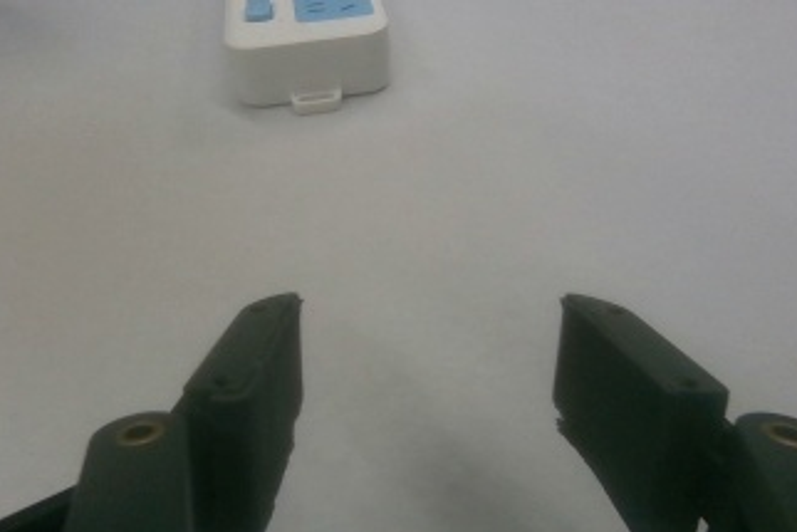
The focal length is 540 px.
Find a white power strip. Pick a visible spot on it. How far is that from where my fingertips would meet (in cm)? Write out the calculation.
Where the fingertips would meet: at (425, 328), depth: about 11.2 cm
White power strip: at (305, 43), depth: about 22.4 cm
Ahead = object depth - fingertip depth = 22.4 - 11.2 = 11.2 cm
Right of the fingertips: about -4.1 cm
Down from the fingertips: about -11.2 cm
Straight-line distance = sqrt(ahead^2 + right^2 + down^2) = sqrt(11.2^2 + (-4.1)^2 + (-11.2)^2) = 16.4 cm
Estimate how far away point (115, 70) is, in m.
0.269
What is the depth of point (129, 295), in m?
0.177
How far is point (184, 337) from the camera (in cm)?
16.5
